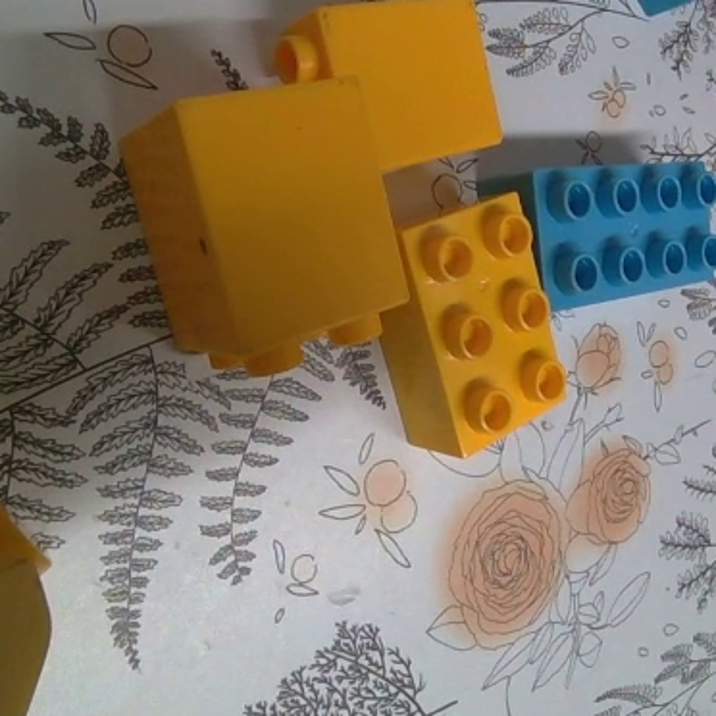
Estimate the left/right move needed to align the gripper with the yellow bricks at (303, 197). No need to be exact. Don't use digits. Left seventeen millimetres
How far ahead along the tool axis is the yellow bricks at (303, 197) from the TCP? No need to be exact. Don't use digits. Forty-three millimetres
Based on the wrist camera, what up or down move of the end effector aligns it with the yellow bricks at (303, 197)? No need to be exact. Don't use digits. Up thirty-seven millimetres
